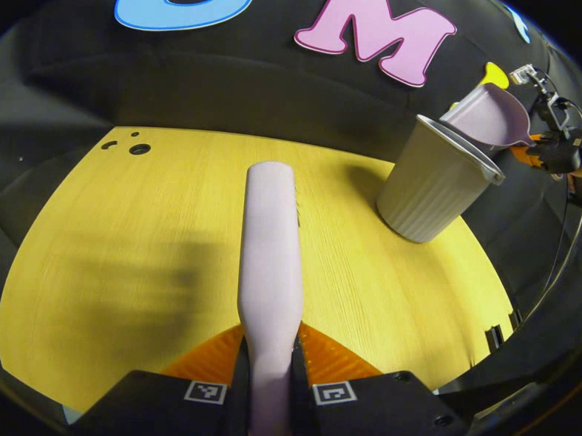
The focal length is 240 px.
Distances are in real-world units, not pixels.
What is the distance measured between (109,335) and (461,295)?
0.58 m

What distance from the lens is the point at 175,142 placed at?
1.531 ft

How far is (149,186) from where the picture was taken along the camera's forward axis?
34.9 cm

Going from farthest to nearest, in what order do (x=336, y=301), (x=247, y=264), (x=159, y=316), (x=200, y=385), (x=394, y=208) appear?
(x=394, y=208), (x=336, y=301), (x=159, y=316), (x=247, y=264), (x=200, y=385)

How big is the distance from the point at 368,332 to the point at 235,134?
1.832 feet

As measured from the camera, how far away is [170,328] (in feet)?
0.70

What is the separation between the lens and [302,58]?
38.5 cm

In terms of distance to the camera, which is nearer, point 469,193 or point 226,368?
point 226,368

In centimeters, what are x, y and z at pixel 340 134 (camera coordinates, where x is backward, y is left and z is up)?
(-57.2, -13.2, 24.7)

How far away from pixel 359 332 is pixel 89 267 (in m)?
0.37

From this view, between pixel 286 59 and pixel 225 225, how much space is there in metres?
0.40

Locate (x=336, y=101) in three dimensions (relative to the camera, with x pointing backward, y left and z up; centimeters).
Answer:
(-48.8, -11.1, 30.9)

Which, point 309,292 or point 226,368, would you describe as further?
point 309,292

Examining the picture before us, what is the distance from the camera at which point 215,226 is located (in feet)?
1.09

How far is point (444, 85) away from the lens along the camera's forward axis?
0.40 m

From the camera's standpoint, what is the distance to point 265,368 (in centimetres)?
9.1

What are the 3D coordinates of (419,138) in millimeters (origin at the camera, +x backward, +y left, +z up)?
(-356, -232, 159)

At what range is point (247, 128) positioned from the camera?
1.772ft

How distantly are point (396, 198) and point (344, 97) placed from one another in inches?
11.36

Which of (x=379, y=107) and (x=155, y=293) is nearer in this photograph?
(x=155, y=293)

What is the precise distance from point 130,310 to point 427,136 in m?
0.52

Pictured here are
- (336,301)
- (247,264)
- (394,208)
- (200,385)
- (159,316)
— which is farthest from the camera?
(394,208)

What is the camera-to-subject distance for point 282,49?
14.12 inches
